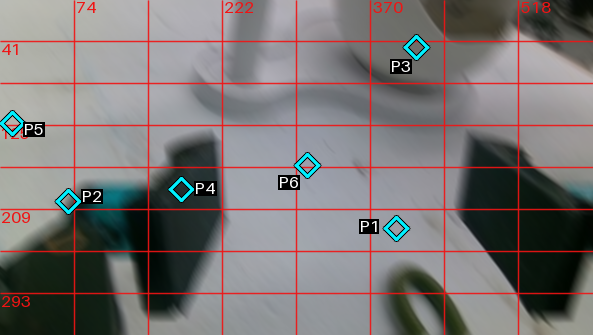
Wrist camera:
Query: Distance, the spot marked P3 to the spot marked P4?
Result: Just about 21.2 centimetres.
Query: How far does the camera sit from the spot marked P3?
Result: It's roughly 24.1 centimetres from the lens.
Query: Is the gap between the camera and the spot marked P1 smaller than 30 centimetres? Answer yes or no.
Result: Yes.
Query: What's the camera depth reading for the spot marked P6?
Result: About 21.3 centimetres.
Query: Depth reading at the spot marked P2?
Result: 16.0 centimetres, roughly.
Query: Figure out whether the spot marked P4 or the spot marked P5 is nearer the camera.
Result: Closer: the spot marked P4
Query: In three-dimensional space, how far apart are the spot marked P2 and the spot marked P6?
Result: It comes to 11.8 centimetres.
